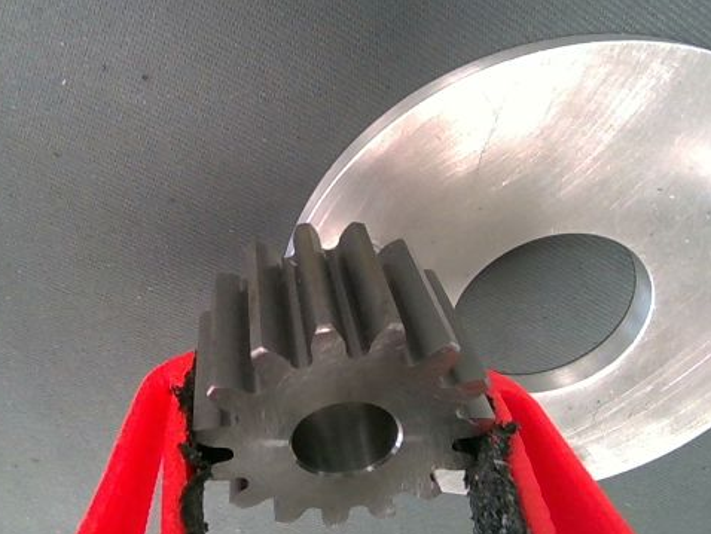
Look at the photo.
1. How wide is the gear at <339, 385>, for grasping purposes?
The span of the gear at <339, 385> from edge to edge is 1.4 inches.
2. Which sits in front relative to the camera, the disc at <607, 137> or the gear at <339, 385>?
Weighing the disc at <607, 137> against the gear at <339, 385> for camera distance, the nearer is the gear.
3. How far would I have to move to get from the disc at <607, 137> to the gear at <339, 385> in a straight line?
The distance of the disc at <607, 137> from the gear at <339, 385> is about 3.5 inches.
